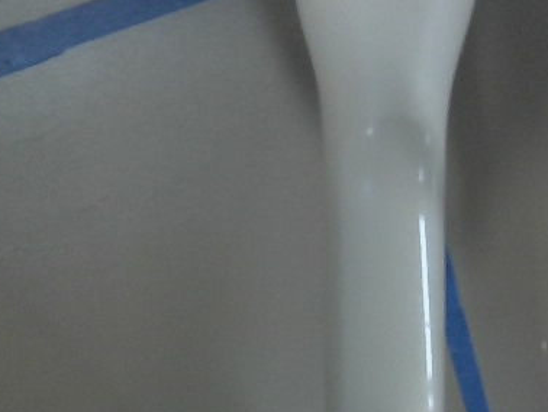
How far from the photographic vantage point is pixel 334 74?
13.1 centimetres

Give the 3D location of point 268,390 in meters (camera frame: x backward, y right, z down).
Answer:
(-0.248, -0.002, 0.069)

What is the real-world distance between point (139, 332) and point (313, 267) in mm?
64

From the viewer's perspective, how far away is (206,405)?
25.1cm

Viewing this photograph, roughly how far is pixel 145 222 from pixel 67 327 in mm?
50

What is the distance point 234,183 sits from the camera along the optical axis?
20.4 cm

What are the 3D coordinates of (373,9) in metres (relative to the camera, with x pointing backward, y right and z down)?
(-0.123, 0.018, -0.036)

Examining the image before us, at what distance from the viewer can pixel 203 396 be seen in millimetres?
248

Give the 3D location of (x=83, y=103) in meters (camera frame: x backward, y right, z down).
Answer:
(-0.191, -0.052, -0.028)

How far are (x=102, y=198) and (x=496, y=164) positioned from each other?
12.0 cm

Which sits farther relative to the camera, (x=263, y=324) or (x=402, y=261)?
(x=263, y=324)

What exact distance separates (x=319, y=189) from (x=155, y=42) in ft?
0.21

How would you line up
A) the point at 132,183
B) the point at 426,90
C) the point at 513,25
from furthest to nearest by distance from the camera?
the point at 132,183 > the point at 513,25 > the point at 426,90

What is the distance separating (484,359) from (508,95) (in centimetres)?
10.4

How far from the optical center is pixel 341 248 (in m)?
0.13

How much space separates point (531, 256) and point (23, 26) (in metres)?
0.17

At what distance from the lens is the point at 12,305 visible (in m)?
0.23

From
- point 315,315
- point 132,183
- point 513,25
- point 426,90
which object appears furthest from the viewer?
point 315,315

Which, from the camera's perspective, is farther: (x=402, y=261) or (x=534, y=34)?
(x=534, y=34)

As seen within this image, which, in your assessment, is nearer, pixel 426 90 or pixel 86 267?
pixel 426 90

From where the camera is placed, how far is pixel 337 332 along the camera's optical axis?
0.14 m

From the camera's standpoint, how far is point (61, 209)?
0.21 m

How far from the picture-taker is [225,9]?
17.9cm
